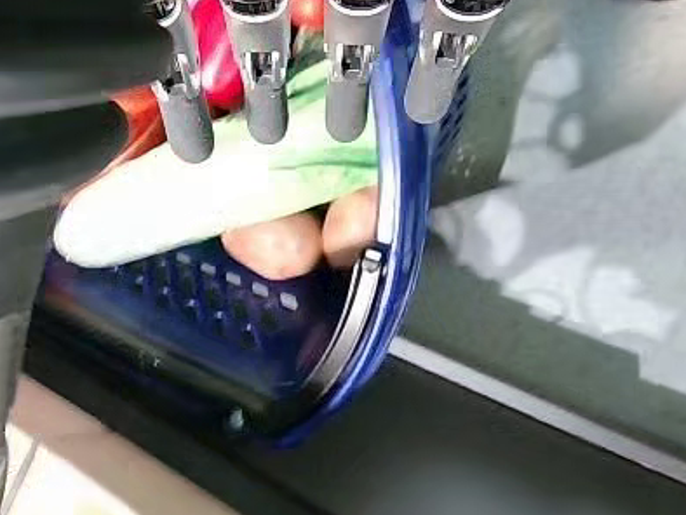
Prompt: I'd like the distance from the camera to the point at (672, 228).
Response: 62.9 centimeters

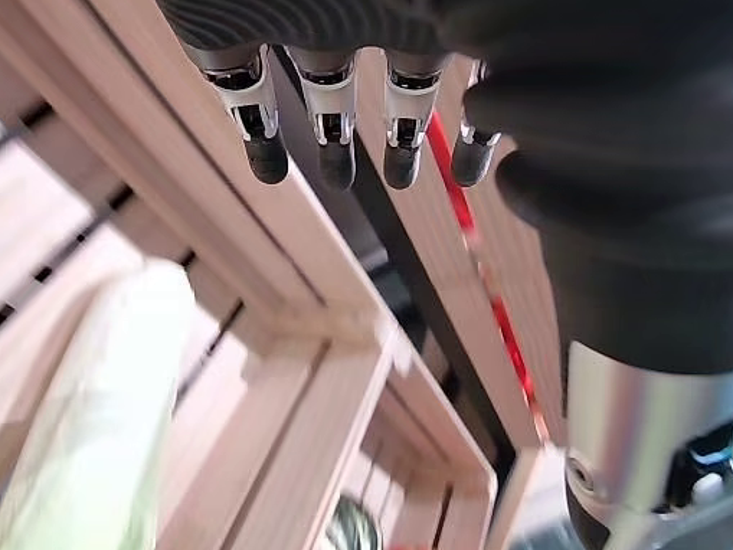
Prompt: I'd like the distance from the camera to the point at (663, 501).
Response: 14.2 centimeters

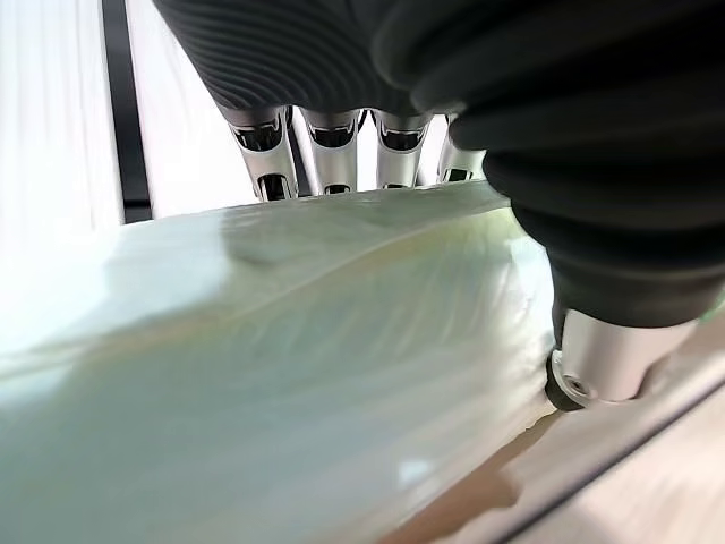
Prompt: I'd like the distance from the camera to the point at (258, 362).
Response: 10.4 centimeters

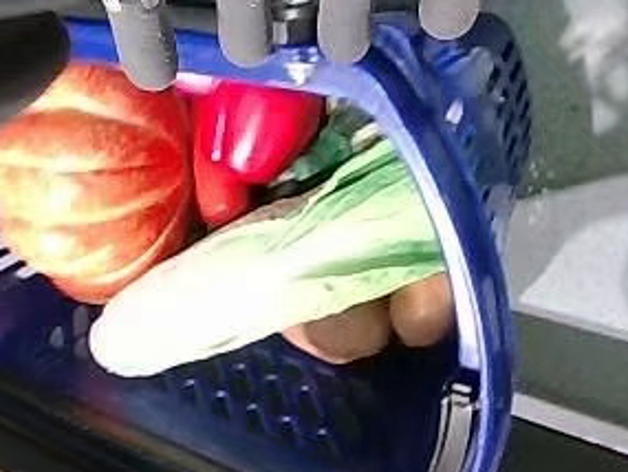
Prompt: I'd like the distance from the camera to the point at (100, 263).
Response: 54.8 centimeters

